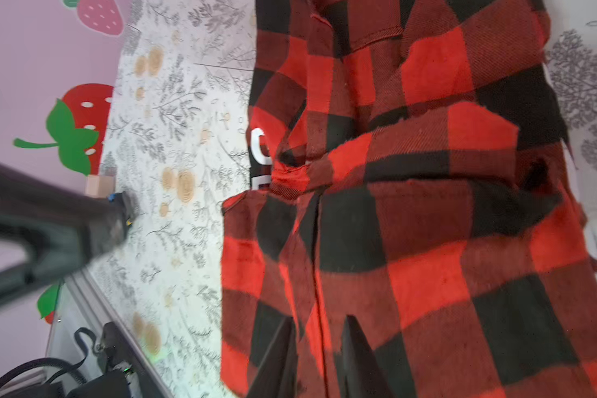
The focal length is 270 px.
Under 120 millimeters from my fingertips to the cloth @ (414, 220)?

Yes

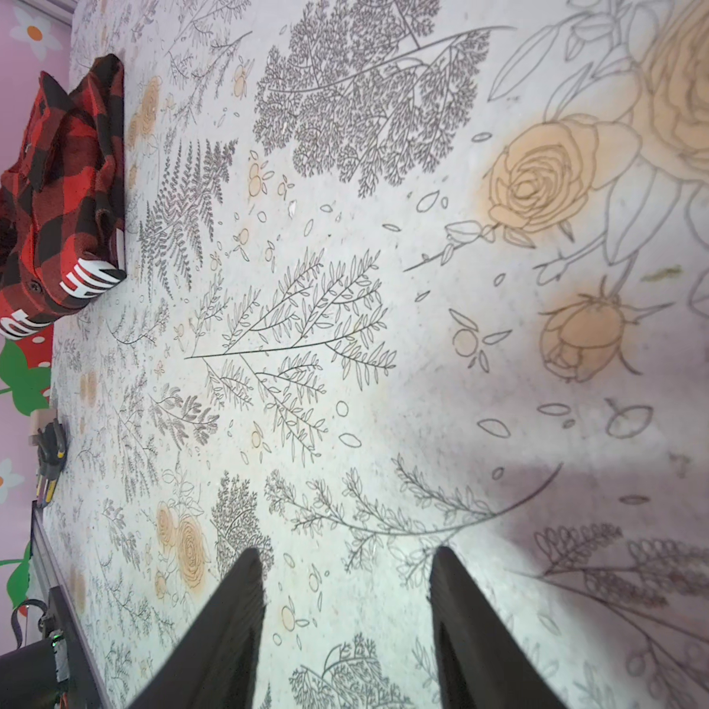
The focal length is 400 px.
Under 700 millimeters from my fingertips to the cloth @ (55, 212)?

Yes

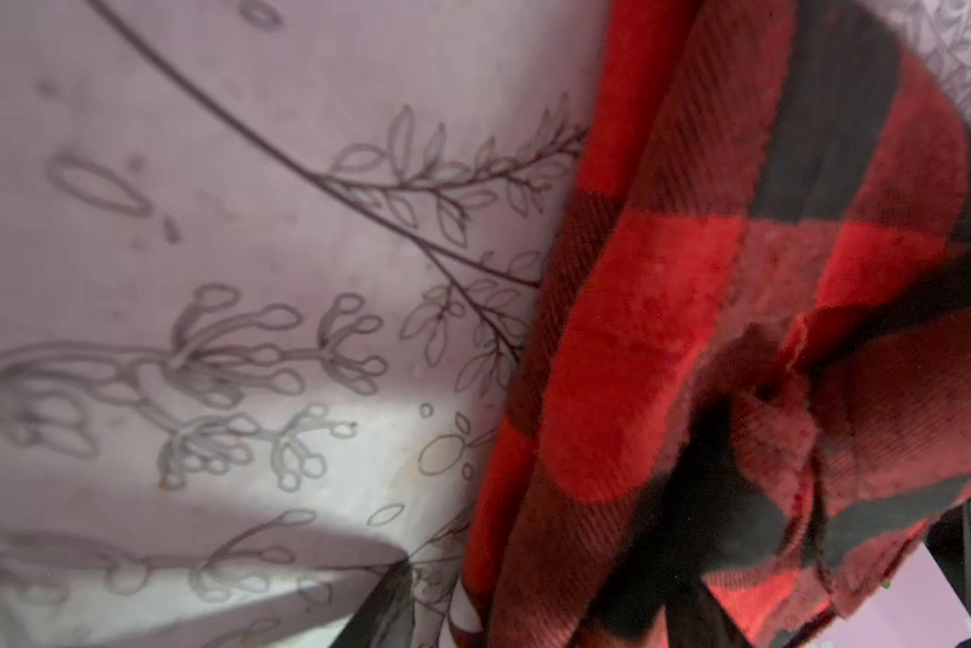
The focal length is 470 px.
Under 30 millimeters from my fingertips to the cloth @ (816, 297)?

No

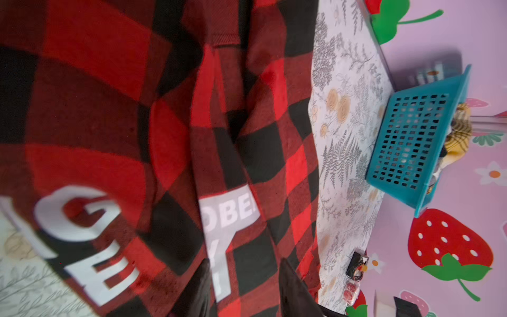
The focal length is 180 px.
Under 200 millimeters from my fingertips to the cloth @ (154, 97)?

Yes

